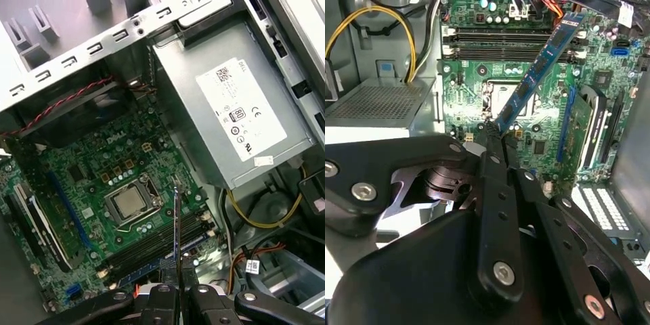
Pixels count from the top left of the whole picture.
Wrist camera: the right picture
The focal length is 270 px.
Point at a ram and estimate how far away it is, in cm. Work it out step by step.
Pixel: (538, 68)
Endpoints: (499, 130), (577, 13)
Size in pixels = sqrt((577 - 499)^2 + (130 - 13)^2) = 141 px
Real size: about 7.9 cm
Distance from the camera = focal length * real size / size in pixels = 270 * 7.9 / 141 = 15.1 cm
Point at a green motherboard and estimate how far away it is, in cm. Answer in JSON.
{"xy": [544, 135], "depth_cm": 36.7}
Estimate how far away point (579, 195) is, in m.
0.39
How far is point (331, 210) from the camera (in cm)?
6.8
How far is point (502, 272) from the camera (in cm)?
6.3
